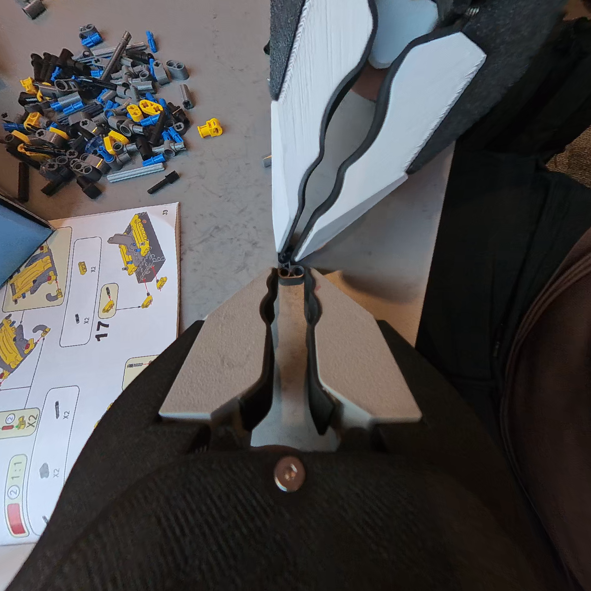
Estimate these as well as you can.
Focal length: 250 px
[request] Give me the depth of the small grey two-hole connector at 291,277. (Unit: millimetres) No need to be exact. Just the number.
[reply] 146
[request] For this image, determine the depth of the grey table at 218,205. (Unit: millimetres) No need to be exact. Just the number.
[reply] 169
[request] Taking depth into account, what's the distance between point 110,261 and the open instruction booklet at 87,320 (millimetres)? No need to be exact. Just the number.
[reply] 39
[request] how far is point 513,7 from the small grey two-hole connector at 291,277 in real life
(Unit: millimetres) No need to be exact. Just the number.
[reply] 125
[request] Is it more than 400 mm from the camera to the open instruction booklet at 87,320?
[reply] No.
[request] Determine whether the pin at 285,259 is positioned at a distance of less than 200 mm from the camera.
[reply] Yes.
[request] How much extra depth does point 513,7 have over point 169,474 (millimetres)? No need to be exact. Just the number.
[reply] 31
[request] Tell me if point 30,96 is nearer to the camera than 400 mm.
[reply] Yes.
